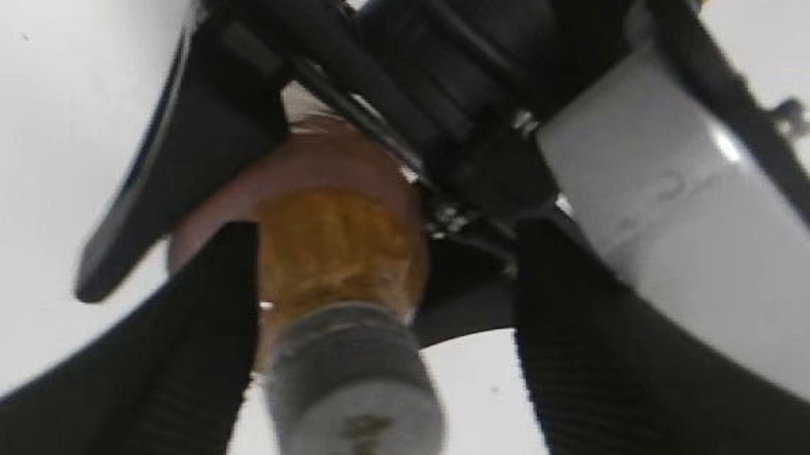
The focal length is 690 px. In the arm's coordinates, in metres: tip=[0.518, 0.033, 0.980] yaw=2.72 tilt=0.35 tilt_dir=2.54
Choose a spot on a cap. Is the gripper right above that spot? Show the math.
Cap: at (352, 411)
Going straight down, the gripper lands at: (359, 217)
Error right in the picture: about -0.013 m
Error up in the picture: about -0.009 m
Picture right, in the arm's axes = (cos(yaw), sin(yaw)) = (cos(2.72), sin(2.72)) = (-0.912, 0.409)
Picture up, in the arm's axes = (-sin(yaw), cos(yaw)) = (-0.409, -0.912)
Move = error right * picture right + error up * picture up = -0.013 * (-0.912, 0.409) + (-0.009) * (-0.409, -0.912) = (0.016, 0.003) m
New position = tip + move = (0.518, 0.033) + (0.016, 0.003) = (0.534, 0.036) m
Length of the move = sqrt(0.016^2 + 0.003^2) = 0.016 m
Lined up (within 0.02 m)? 0.016 < 0.02, so yes
